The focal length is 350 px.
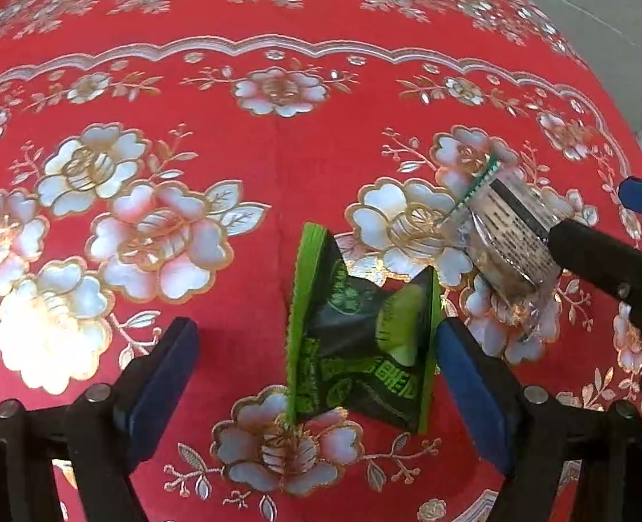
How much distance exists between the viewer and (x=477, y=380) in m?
0.081

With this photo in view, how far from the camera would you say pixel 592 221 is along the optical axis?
16.9 centimetres

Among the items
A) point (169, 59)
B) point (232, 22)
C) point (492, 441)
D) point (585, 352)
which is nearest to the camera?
point (492, 441)

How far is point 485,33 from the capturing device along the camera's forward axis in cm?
23.4

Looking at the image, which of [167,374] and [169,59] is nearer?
[167,374]

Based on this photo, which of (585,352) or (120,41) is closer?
(585,352)

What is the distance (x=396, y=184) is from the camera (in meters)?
0.157

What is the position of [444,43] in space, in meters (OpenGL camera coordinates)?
(0.094, 0.160, -0.214)

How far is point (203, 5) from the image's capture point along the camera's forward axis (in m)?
0.197

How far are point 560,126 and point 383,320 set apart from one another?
21.6cm

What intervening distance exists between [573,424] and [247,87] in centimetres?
19.7

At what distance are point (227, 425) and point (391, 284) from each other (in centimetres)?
8.2

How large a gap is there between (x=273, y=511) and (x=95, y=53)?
0.269 meters

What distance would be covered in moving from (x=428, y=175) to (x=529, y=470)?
139 mm

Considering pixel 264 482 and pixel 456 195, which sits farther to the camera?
pixel 456 195

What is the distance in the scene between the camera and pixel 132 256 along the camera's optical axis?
4.99 inches

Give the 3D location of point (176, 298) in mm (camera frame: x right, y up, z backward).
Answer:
(-54, -15, -124)

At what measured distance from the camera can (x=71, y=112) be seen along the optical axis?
14.7 cm

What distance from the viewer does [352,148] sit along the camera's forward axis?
6.36 inches

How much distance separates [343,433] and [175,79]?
0.629ft

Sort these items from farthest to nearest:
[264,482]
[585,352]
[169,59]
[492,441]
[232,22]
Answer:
[232,22], [169,59], [585,352], [264,482], [492,441]

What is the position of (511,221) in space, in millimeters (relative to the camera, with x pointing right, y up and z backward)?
(81, 15, -133)

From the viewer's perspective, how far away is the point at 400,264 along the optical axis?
0.142m
